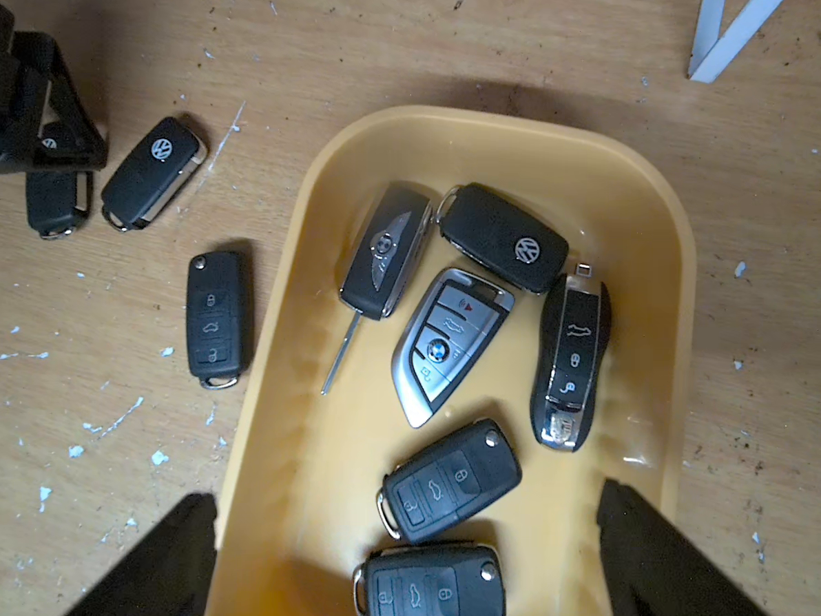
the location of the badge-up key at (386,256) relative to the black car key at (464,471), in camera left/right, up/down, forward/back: 37 mm to the left, 94 mm up and 25 mm forward
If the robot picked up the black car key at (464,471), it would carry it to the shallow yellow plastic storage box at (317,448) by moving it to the left in the frame.
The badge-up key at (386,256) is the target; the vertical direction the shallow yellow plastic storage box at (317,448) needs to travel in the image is up.
